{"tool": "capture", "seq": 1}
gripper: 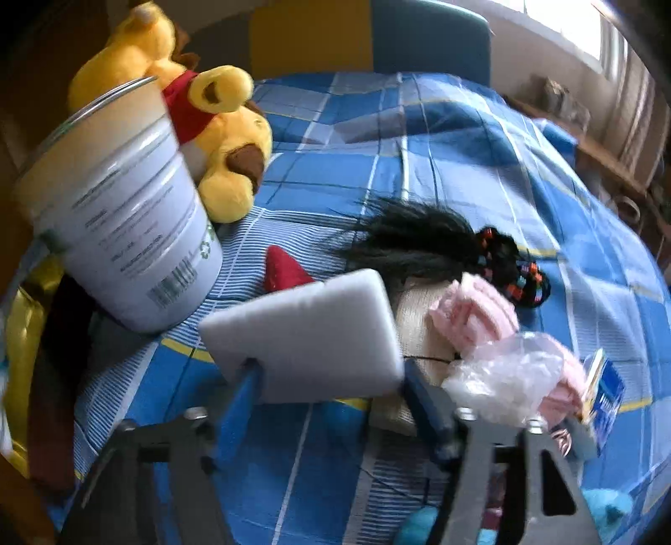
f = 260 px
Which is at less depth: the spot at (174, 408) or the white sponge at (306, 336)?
the white sponge at (306, 336)
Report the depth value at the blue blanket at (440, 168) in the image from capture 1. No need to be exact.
11 in
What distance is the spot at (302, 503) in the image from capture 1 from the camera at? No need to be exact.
4 in
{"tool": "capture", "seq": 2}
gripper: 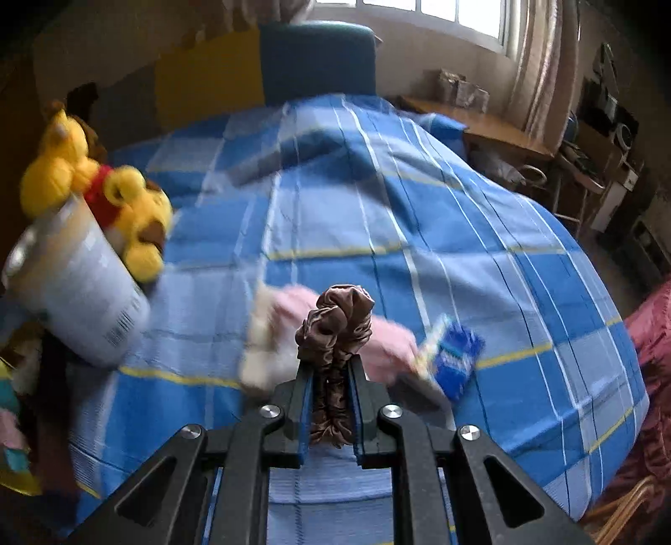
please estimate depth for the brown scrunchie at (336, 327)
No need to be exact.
4 in
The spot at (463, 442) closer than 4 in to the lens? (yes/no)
yes
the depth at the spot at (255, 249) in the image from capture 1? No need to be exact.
8 in
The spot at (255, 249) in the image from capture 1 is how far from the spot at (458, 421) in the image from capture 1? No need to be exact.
8 in
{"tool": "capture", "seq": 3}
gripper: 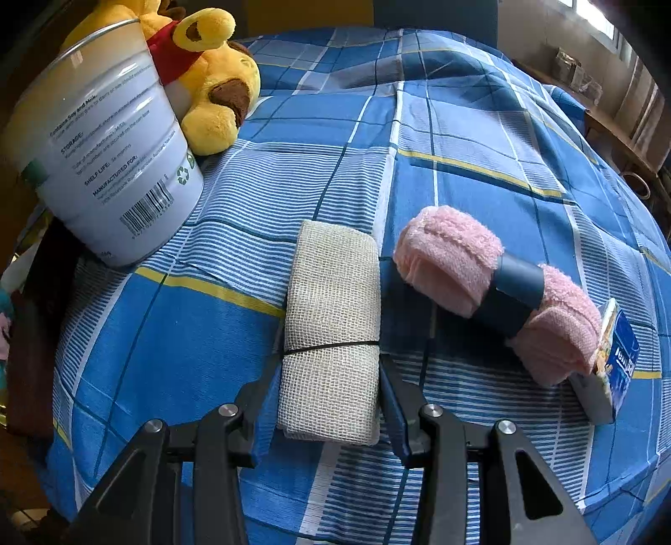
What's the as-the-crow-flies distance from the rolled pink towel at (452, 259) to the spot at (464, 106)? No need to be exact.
11 in
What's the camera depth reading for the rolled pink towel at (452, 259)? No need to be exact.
4 in
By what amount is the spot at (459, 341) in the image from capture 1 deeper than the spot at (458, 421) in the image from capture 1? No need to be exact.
2 in
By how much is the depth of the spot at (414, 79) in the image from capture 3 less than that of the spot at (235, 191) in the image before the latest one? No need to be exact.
7 in
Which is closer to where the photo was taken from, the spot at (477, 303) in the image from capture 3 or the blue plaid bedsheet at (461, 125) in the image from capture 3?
the spot at (477, 303) in the image from capture 3
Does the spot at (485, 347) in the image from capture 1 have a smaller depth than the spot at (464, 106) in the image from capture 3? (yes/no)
yes
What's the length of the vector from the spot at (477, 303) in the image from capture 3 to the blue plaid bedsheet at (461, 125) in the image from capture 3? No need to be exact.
9 in
